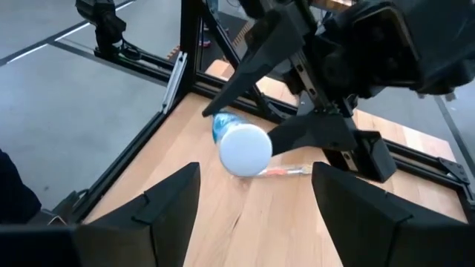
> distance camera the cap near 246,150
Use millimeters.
99mm
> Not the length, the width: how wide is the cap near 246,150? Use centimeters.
2.2cm
